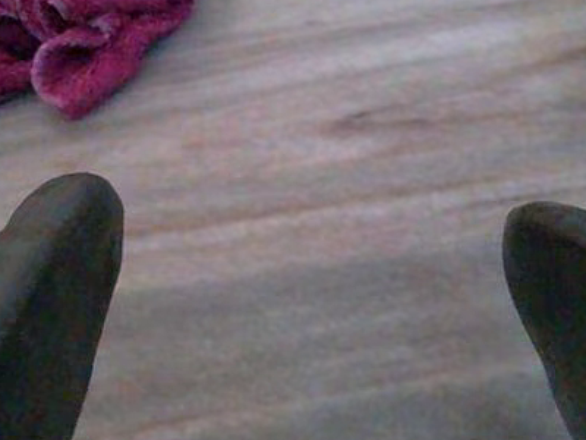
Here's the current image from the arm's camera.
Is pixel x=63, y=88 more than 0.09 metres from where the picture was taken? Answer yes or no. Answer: Yes.
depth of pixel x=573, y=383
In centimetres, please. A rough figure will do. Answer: About 8 centimetres.
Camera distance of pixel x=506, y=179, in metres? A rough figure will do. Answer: 0.16 metres.
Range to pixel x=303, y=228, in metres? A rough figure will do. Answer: Close to 0.16 metres.
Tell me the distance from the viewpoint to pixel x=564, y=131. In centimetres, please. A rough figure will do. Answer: I'd say 17 centimetres.
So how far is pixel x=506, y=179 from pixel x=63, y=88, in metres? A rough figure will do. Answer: I get 0.15 metres.
